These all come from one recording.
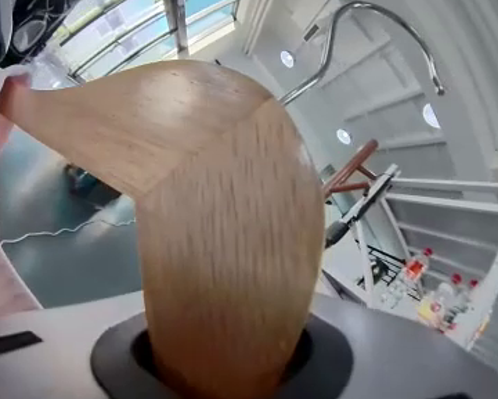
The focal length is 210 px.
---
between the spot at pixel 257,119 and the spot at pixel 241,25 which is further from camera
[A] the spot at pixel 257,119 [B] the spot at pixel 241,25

[B]

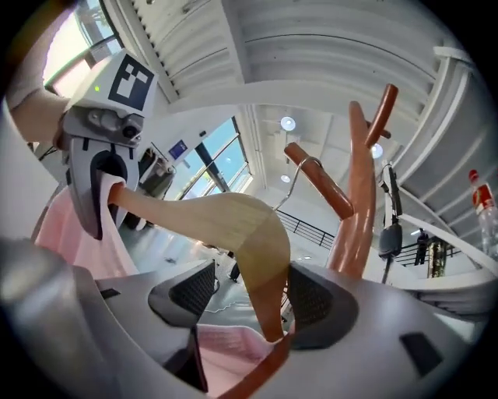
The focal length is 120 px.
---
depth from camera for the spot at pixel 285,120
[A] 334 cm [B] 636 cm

[A]

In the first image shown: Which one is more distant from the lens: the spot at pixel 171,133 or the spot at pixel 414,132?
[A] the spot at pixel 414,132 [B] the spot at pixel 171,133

[A]

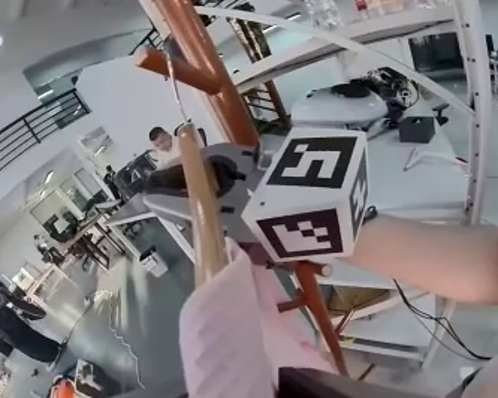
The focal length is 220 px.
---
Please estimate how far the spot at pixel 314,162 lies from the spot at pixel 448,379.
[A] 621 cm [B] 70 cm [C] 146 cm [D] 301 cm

[C]

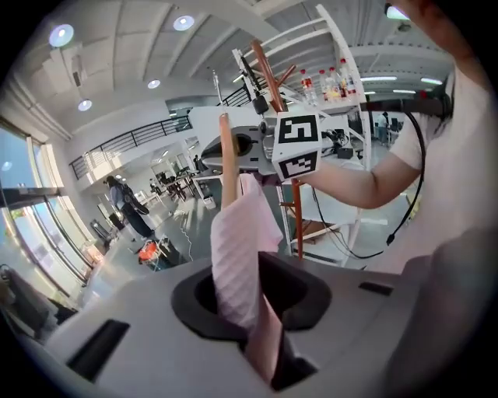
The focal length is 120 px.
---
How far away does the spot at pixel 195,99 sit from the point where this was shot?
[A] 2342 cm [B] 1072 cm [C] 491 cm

[C]

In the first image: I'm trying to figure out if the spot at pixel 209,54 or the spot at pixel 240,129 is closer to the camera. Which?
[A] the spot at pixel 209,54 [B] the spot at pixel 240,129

[B]

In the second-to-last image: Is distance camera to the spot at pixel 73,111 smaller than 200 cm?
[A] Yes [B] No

[B]

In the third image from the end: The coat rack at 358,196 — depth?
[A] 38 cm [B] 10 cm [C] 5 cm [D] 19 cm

[B]

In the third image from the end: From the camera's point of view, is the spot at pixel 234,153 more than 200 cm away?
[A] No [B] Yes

[B]

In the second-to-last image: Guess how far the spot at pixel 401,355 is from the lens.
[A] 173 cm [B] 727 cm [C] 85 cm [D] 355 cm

[C]

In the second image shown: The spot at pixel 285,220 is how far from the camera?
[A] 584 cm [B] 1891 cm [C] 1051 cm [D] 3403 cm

[A]

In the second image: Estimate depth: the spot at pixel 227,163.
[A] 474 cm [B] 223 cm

[A]

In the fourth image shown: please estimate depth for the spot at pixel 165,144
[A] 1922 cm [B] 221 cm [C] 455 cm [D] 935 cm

[C]

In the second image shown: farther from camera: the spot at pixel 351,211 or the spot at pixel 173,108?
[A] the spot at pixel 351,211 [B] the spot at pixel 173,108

[B]

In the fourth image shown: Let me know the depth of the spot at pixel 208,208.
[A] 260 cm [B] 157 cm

[A]

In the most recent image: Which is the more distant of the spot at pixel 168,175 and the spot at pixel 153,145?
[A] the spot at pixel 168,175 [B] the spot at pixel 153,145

[B]

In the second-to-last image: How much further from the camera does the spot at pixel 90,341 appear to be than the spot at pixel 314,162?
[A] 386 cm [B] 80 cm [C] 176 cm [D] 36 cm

[C]

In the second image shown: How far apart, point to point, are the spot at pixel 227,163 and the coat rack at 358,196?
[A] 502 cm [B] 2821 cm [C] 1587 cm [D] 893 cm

[A]

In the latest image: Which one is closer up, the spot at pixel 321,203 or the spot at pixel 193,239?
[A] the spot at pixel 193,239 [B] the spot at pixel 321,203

[B]

